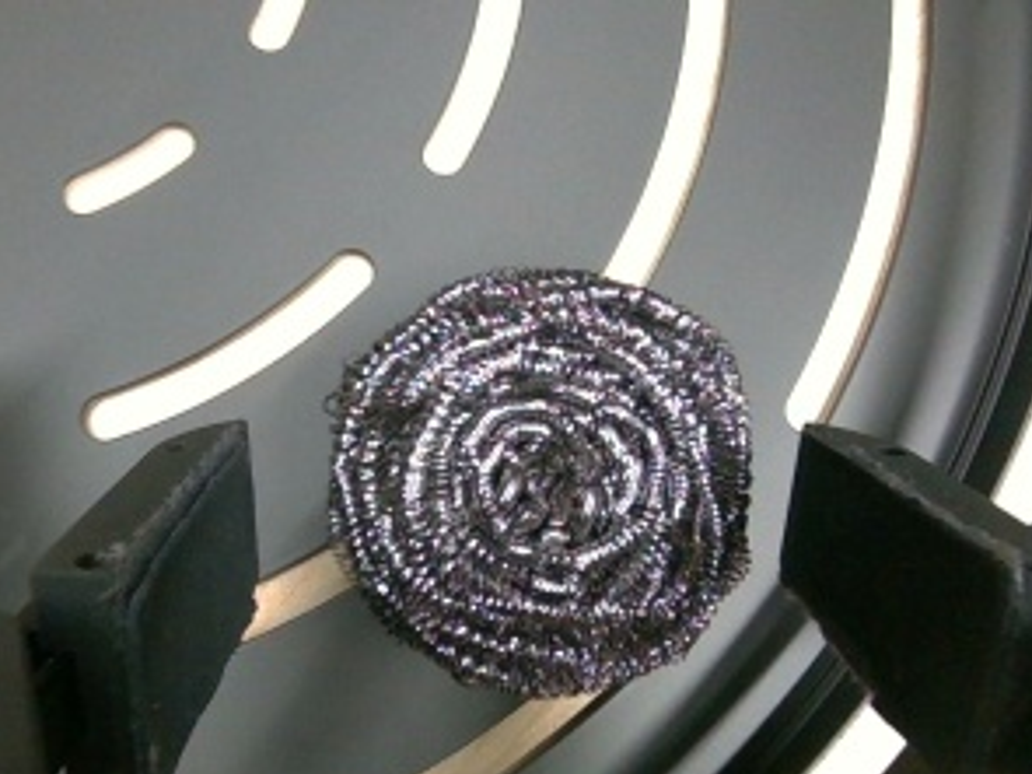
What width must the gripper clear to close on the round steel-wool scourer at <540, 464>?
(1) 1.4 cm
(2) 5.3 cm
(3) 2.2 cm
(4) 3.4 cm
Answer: 2
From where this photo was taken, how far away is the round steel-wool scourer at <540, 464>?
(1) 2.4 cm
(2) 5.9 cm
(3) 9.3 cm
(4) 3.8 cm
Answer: 3
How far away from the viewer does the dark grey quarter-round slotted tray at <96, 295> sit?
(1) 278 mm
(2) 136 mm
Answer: 2
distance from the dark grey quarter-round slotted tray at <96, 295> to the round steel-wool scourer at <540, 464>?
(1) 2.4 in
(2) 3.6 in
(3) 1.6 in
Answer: 2
